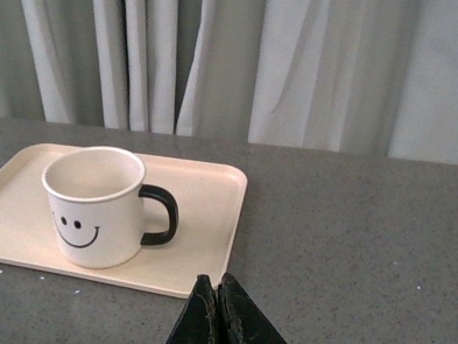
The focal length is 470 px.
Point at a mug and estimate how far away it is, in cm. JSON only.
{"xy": [91, 210], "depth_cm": 39.8}
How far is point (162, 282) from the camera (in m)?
0.434
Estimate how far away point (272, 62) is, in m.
0.576
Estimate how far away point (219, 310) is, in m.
0.086
